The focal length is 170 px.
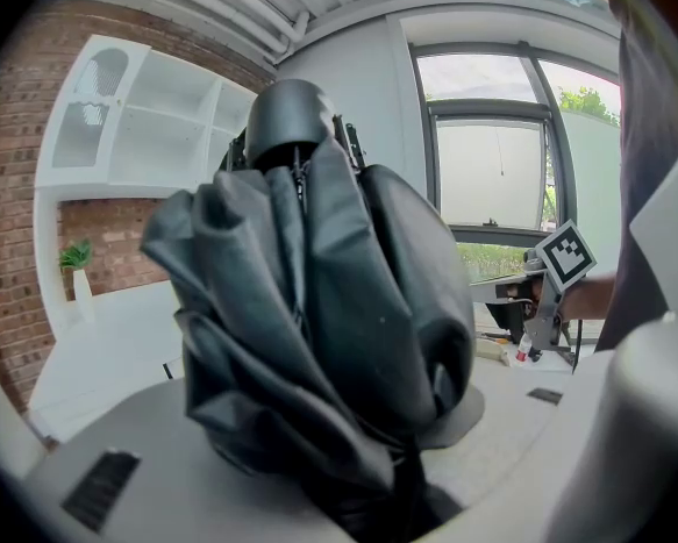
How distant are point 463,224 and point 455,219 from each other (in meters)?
0.120

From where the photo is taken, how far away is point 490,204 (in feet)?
2.883

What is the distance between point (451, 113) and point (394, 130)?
0.506m

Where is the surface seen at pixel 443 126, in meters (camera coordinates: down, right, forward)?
(-0.991, 0.721, 0.876)

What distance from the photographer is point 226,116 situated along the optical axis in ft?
2.576

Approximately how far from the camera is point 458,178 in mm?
935

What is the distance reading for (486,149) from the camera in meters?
0.794

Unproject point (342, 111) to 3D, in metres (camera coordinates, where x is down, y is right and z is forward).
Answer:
(-1.001, 0.021, 0.855)

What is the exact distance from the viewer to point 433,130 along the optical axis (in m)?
0.845

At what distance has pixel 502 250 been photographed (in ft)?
2.959

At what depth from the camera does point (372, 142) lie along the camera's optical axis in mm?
823

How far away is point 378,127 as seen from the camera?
78.7cm

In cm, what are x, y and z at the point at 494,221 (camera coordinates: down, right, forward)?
(-31.3, 101.0, 88.9)

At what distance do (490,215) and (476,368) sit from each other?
36.59 inches

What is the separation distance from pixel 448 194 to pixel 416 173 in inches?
16.20

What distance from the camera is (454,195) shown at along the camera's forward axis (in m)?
0.973
